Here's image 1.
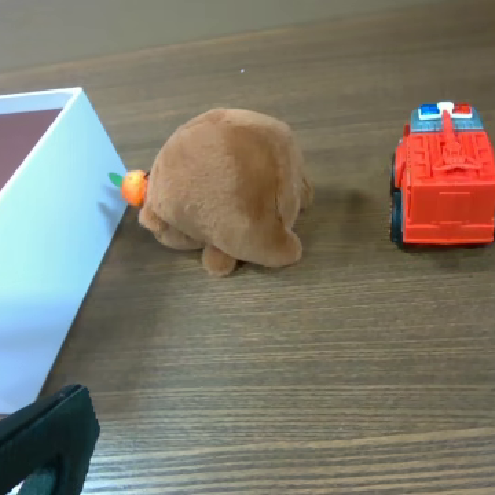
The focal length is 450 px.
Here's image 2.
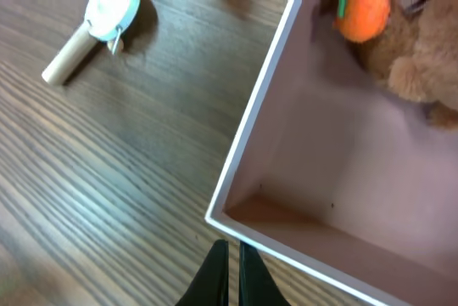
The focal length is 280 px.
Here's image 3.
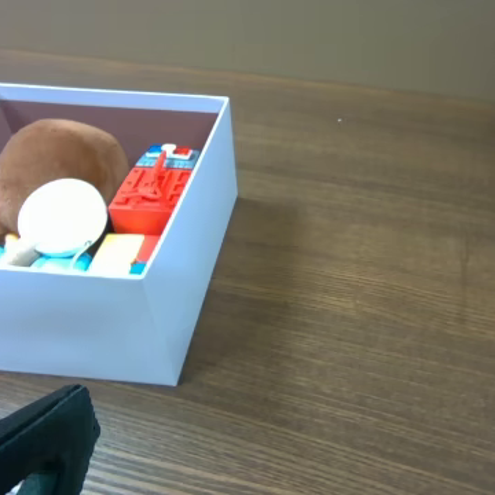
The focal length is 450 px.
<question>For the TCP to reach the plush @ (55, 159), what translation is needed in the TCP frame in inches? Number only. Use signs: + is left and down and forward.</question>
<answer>6.5, -0.1, 8.2</answer>
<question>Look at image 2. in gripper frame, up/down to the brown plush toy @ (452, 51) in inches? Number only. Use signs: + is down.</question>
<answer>-2.5</answer>
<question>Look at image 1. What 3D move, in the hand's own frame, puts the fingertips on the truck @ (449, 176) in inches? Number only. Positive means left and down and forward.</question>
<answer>-2.8, -0.3, 6.2</answer>
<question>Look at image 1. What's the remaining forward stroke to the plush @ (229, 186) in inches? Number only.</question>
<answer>6.8</answer>
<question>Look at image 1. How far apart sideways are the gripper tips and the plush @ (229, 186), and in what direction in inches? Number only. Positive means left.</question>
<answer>1.9</answer>
